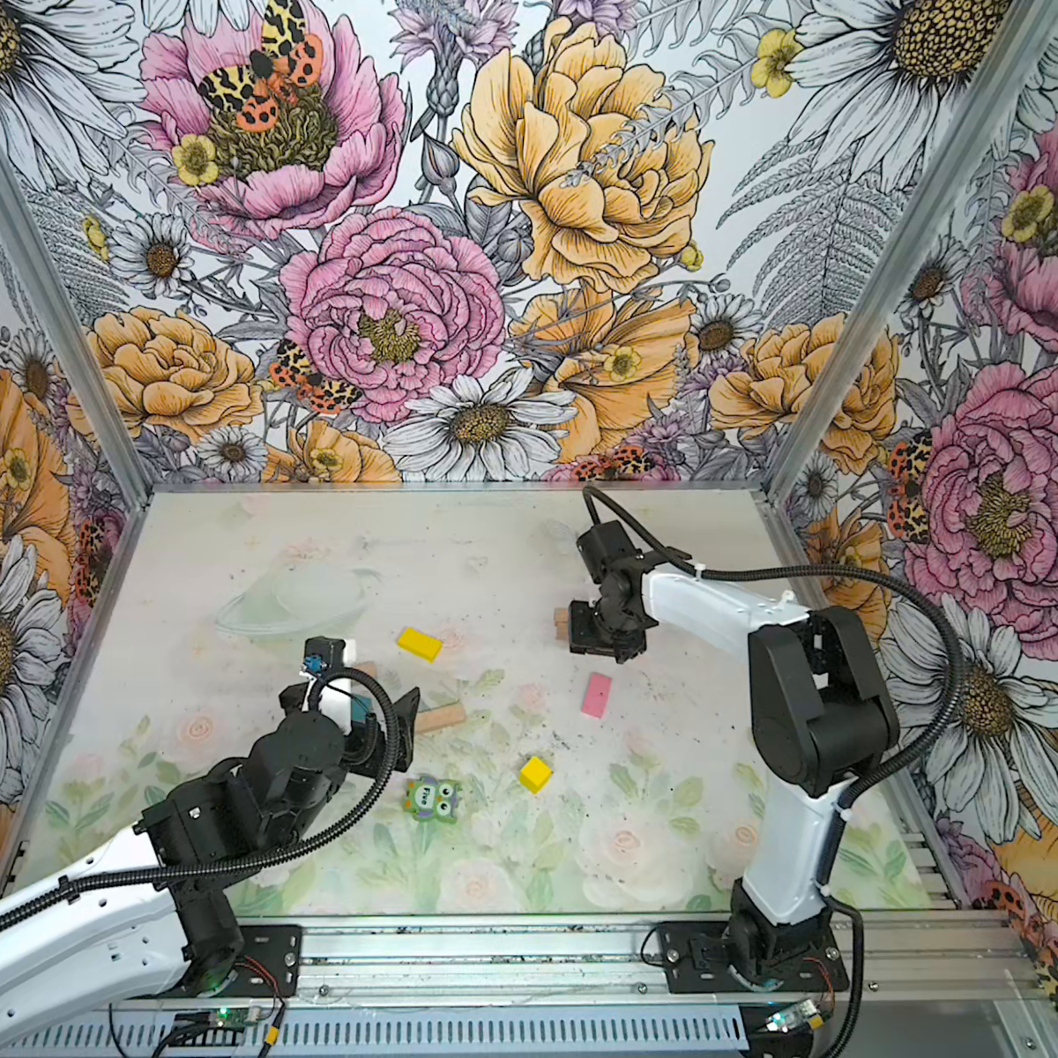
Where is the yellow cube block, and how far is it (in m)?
(536, 773), 0.876 m
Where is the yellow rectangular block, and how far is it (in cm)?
(411, 639), 102.7 cm
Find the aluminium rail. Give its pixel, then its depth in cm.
(345, 959), 76.9 cm
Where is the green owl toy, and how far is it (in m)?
(427, 797), 0.860 m
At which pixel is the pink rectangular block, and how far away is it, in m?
(595, 698), 0.964 m
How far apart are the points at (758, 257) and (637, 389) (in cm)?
25.3
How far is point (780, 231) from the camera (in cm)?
92.4
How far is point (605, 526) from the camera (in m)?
0.83
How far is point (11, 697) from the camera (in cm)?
90.2
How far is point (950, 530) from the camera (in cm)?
87.0
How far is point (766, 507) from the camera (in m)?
1.24
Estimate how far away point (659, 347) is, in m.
1.04
